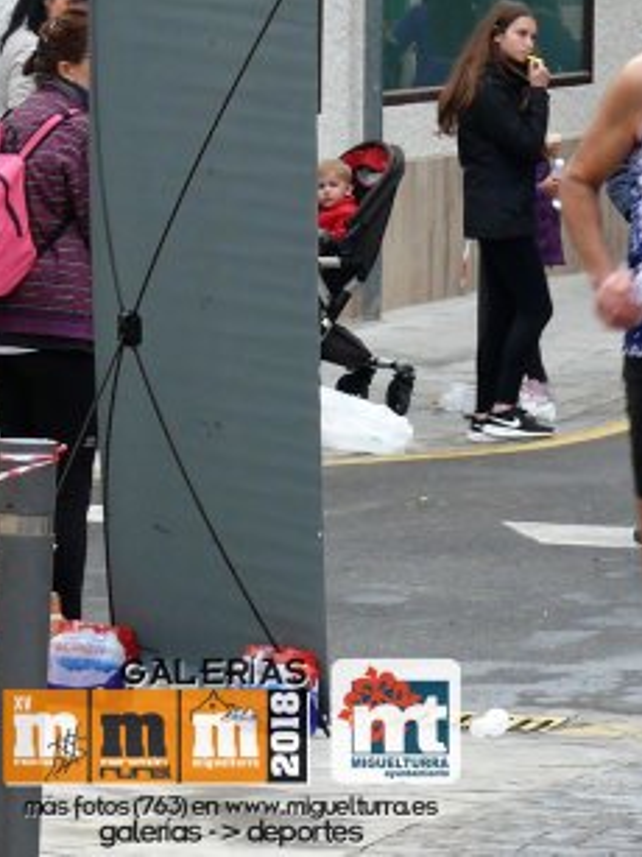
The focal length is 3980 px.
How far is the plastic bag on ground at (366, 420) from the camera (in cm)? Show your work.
Opposite edges: (320, 426), (413, 427)
Physical span ≈ 33.7 cm
Apparent span = √((413 − 320)² + (427 − 426)²) = 93 px
Depth = focal length × physical span / apparent span = 3980 × 33.7 / 93 = 1442.2 cm
